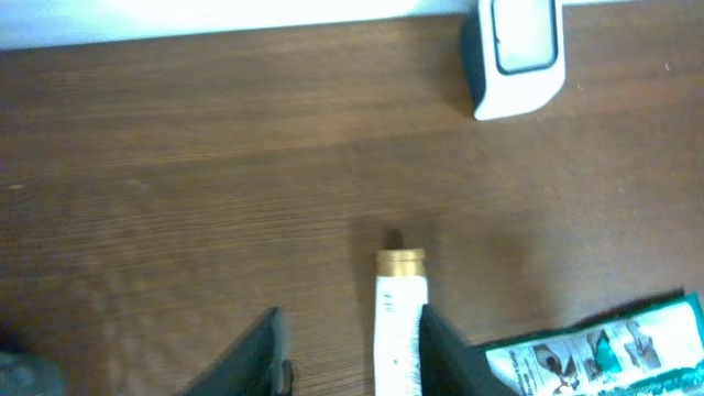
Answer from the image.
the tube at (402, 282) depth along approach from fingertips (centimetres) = 20.5
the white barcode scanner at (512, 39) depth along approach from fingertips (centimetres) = 33.3
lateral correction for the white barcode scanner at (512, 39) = right
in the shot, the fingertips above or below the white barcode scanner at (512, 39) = below
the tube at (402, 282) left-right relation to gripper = right
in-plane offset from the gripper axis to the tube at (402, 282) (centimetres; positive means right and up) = [4.7, -15.3]
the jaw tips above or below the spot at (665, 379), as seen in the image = above
